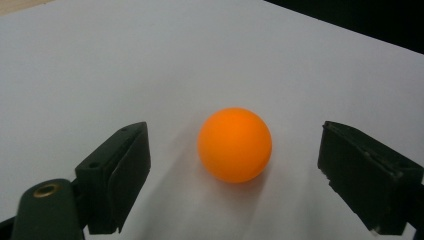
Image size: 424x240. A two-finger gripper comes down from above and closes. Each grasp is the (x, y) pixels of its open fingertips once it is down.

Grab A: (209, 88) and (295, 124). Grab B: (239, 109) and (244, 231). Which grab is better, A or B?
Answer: B

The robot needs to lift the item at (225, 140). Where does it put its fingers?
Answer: [[181, 140], [281, 177]]

